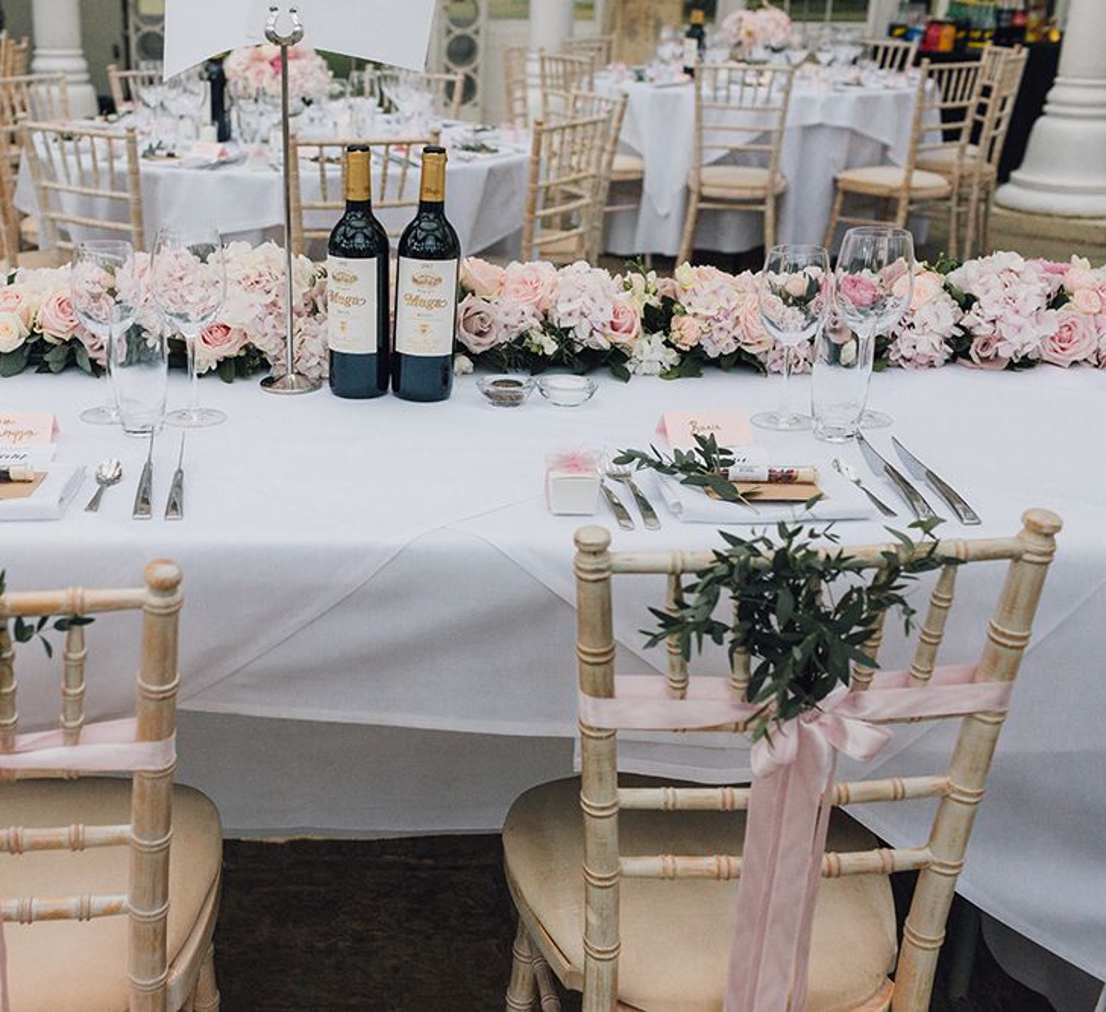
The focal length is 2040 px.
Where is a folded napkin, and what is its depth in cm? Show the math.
Pixel: (766, 512)
Edge pixels: (642, 478), (870, 502)
Span in the image = √((870 − 642)² + (502 − 478)²) = 229 px
Real span ≈ 23.7 cm
Depth = focal length × real span ÷ span in the image = 2040 × 23.7 ÷ 229 = 211.1 cm
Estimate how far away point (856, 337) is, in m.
2.40
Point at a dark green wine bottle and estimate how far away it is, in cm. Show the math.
Pixel: (428, 293)
Edge pixels: (422, 399), (434, 147)
Span in the image = √((434 − 422)² + (399 − 147)²) = 252 px
Real span ≈ 28.8 cm
Depth = focal length × real span ÷ span in the image = 2040 × 28.8 ÷ 252 = 233.1 cm
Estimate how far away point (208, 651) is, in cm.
205.9
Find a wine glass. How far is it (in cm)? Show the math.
Pixel: (874, 289)
Edge pixels: (870, 428), (877, 226)
Span in the image = √((877 − 870)² + (428 − 226)²) = 202 px
Real span ≈ 23.1 cm
Depth = focal length × real span ÷ span in the image = 2040 × 23.1 ÷ 202 = 233.3 cm
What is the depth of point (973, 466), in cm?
229.4
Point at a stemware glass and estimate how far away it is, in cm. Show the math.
Pixel: (190, 301)
Edge pixels: (187, 229), (196, 427)
Span in the image = √((196 − 187)² + (427 − 229)²) = 198 px
Real span ≈ 21.9 cm
Depth = focal length × real span ÷ span in the image = 2040 × 21.9 ÷ 198 = 225.6 cm
